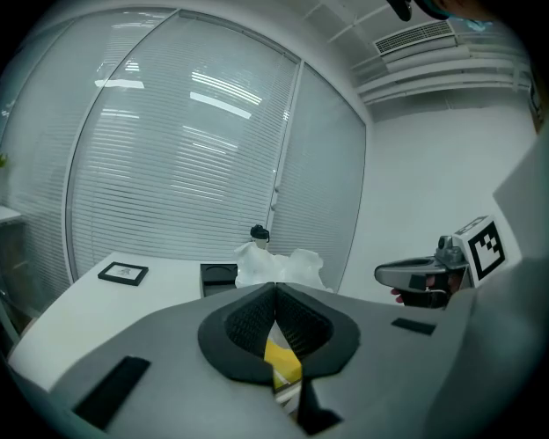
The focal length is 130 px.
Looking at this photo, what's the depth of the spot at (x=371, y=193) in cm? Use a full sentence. From the viewpoint of this photo, the spot at (x=371, y=193) is 122.6 cm away.
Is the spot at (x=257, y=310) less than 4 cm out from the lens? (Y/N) N
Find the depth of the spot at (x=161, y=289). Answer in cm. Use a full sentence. The distance from the camera to the spot at (x=161, y=289) is 30.2 cm.
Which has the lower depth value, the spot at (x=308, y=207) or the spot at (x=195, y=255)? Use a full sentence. Between the spot at (x=308, y=207) and the spot at (x=195, y=255), the lens is nearest to the spot at (x=195, y=255).
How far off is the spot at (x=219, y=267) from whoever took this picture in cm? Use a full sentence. The camera is separated from the spot at (x=219, y=267) by 39.8 cm.
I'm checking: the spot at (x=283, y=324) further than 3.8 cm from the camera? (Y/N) Y
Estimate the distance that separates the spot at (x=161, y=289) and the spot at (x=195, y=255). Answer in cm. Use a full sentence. The segment joining the spot at (x=161, y=289) and the spot at (x=195, y=255) has a length of 26.0 cm.
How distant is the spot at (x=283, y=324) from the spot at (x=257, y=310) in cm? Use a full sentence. The spot at (x=283, y=324) lies at a distance from the spot at (x=257, y=310) of about 3.0 cm.
